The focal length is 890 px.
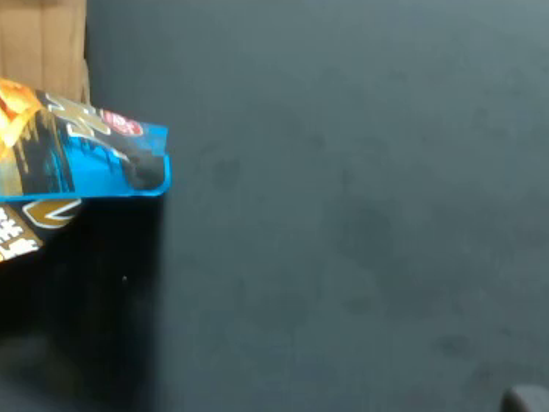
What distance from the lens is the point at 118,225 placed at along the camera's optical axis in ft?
1.38

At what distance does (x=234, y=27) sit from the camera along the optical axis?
1.860 feet

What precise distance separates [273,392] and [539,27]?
35.8 centimetres

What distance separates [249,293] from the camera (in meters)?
0.40

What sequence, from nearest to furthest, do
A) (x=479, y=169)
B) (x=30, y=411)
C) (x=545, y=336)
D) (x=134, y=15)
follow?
(x=30, y=411)
(x=545, y=336)
(x=479, y=169)
(x=134, y=15)

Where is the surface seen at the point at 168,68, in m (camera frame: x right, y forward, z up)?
(-0.063, 0.524, 0.081)

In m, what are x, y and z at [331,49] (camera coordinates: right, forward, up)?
(0.035, 0.558, 0.097)

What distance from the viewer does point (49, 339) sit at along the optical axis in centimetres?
36.6

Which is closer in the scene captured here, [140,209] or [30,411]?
[30,411]

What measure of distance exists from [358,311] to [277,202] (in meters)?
0.08

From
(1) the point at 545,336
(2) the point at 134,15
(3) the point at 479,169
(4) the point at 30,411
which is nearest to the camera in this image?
(4) the point at 30,411

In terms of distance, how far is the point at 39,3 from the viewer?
1.310 ft

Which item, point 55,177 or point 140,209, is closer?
point 55,177

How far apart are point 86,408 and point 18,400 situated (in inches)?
1.04

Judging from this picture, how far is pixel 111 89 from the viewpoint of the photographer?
0.50 m

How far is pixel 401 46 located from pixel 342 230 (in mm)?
181

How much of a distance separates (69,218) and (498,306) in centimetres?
19.5

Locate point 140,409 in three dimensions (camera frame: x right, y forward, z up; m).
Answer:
(-0.052, 0.346, -0.080)

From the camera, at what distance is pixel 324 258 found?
420 mm

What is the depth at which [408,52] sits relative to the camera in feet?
1.85

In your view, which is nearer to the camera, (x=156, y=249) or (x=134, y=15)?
(x=156, y=249)

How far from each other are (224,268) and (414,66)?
0.21 meters

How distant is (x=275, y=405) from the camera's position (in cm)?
35.5
